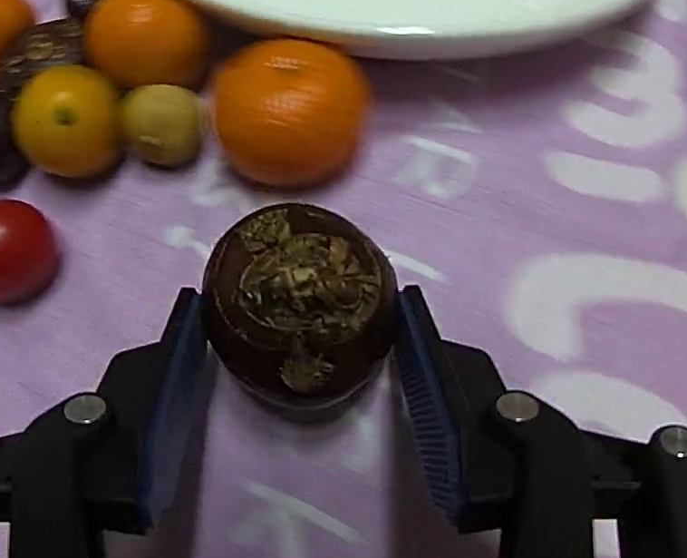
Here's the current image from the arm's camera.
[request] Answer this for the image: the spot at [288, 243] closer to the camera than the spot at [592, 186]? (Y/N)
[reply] Y
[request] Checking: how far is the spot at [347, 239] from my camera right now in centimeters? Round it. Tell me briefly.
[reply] Estimated at 11 cm.
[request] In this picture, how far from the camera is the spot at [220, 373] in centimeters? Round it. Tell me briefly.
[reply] Depth: 14 cm.
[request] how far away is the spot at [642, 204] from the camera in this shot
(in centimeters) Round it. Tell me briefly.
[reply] 16 cm, roughly.
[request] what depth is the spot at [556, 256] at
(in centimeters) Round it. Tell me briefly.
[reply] About 15 cm.
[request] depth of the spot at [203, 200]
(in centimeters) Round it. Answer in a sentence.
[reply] I'd estimate 16 cm.
